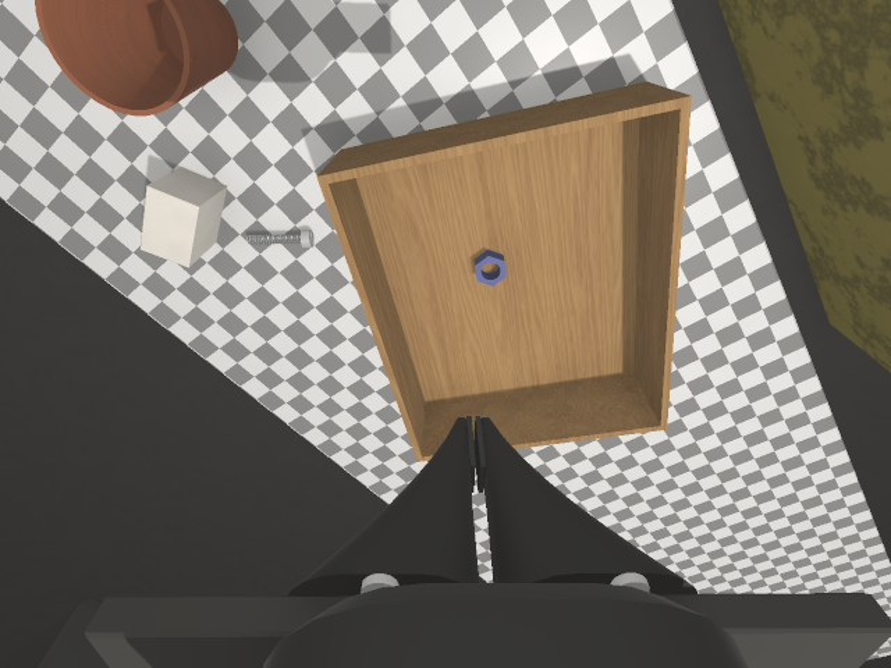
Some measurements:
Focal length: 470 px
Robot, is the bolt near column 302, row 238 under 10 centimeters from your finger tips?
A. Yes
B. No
B
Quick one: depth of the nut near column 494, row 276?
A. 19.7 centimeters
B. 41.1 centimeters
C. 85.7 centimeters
B
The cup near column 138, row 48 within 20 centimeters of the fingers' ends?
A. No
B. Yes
A
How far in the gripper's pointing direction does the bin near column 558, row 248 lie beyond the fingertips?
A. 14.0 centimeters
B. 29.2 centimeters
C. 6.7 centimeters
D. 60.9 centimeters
B
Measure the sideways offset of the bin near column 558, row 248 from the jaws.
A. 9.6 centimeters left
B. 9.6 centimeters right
B
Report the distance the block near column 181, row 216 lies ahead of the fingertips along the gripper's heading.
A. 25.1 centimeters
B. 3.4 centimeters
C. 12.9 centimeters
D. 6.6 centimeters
A
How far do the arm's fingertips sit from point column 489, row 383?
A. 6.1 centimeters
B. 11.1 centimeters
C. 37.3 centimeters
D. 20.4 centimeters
C
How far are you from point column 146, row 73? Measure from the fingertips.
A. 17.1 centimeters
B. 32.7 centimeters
B
